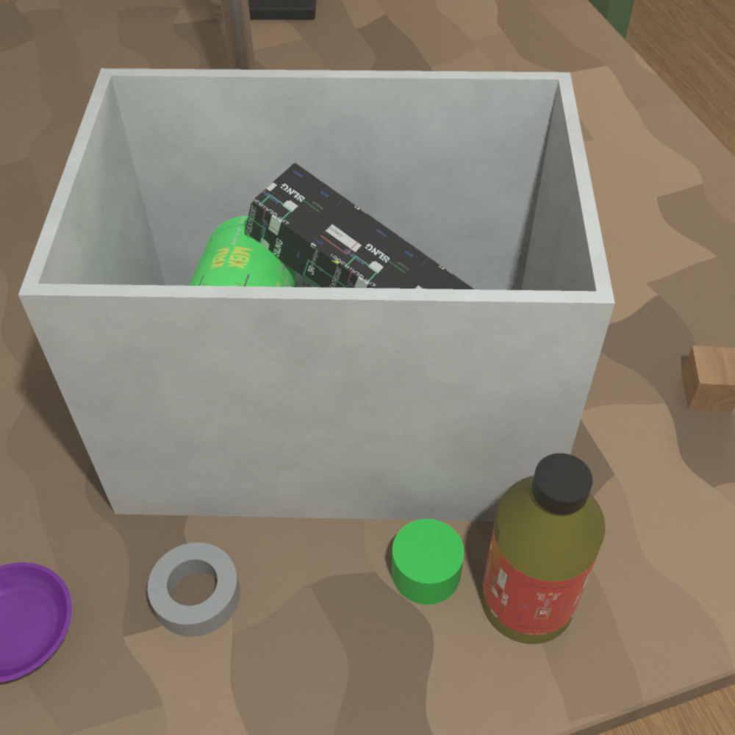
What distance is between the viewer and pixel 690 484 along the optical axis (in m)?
0.645

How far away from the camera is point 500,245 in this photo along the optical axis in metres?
0.689

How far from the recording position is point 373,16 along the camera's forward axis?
1.035 meters

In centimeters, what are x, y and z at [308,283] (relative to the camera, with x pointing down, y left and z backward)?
(-6.0, 4.2, -65.1)

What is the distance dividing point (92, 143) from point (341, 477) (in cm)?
25.6

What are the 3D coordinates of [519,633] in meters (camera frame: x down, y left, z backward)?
(0.164, -0.094, -0.565)

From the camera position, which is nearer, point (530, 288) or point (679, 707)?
point (530, 288)

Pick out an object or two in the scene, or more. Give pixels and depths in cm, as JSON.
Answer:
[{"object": "bottle", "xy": [542, 550], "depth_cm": 49.1}, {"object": "block", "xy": [710, 378], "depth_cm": 66.4}]

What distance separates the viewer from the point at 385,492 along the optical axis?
602 millimetres

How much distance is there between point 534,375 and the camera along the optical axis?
50.3 cm

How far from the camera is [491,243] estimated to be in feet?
2.256

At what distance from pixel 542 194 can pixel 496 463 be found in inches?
7.64

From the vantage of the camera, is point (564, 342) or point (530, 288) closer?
point (564, 342)

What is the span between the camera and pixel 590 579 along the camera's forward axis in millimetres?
601

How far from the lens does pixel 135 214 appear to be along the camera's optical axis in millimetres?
645

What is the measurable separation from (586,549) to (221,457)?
0.229 m

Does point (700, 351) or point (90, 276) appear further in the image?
point (700, 351)

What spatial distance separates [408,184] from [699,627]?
351mm
